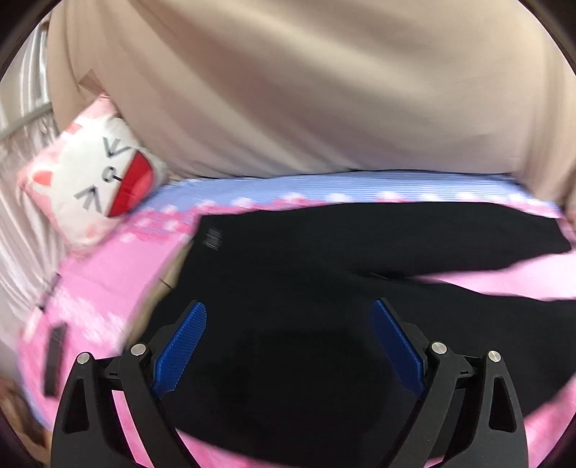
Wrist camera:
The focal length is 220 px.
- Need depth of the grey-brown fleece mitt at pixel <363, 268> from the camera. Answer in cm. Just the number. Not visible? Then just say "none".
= none
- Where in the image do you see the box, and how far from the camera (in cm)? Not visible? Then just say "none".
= none
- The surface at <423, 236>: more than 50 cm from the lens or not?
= no
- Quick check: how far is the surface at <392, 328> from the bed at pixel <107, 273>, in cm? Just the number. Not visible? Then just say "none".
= 48.1
